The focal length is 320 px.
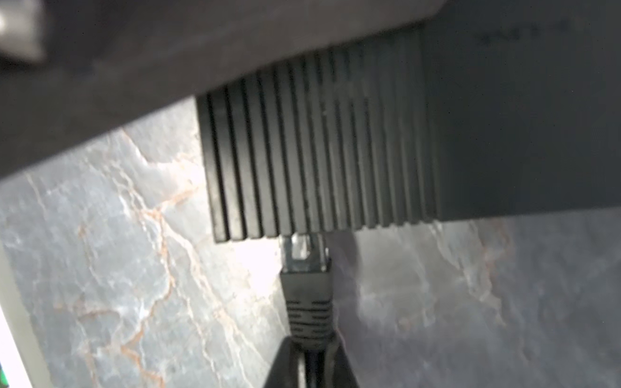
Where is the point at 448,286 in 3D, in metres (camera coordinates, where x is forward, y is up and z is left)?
(0.096, -0.025, -0.041)

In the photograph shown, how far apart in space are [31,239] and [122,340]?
0.160ft

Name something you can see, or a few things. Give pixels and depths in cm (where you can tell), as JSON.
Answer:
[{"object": "switch", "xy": [538, 97]}, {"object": "plug", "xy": [305, 288], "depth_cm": 8.6}]

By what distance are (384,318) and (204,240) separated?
0.203 ft

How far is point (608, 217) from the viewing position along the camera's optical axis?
8.7 centimetres

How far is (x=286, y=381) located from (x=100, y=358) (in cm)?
8.5

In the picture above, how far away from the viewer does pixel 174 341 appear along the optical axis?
0.114m

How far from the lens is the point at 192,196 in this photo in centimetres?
10.4

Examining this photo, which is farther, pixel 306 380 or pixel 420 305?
pixel 420 305

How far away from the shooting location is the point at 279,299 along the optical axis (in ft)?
0.345

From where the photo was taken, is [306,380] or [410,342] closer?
[306,380]

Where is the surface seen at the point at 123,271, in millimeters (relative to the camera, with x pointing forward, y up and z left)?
(113, -25, 66)

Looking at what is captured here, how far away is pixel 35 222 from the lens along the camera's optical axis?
11.6cm

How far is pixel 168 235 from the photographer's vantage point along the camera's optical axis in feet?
0.354

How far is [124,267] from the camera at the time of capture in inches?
4.44

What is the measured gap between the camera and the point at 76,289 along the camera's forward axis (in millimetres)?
118

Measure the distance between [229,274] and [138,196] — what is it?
0.131 feet
